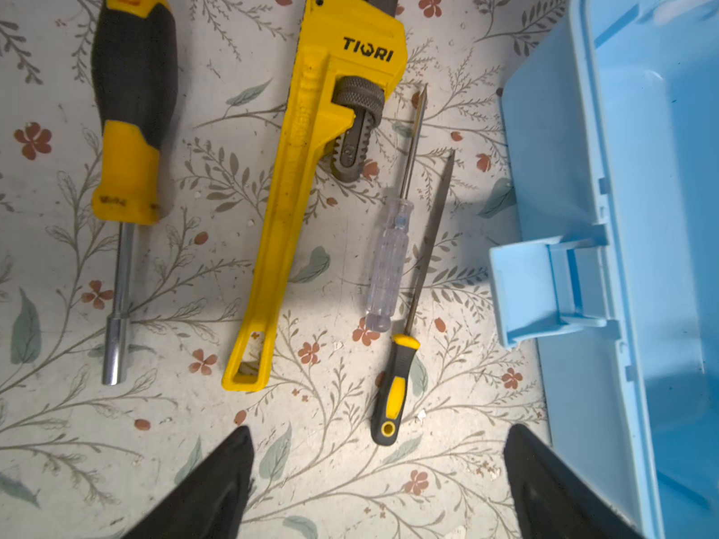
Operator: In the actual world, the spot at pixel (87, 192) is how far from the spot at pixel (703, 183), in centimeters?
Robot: Approximately 39.2 centimeters.
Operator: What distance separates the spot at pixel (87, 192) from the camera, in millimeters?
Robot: Approximately 170 millimeters.
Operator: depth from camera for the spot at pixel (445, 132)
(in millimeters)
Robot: Approximately 195 millimeters.
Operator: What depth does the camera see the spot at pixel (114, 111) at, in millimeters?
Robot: Approximately 148 millimeters.
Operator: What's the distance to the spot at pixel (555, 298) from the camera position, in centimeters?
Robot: Approximately 15.8 centimeters.
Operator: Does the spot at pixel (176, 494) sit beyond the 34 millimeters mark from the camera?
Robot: Yes.
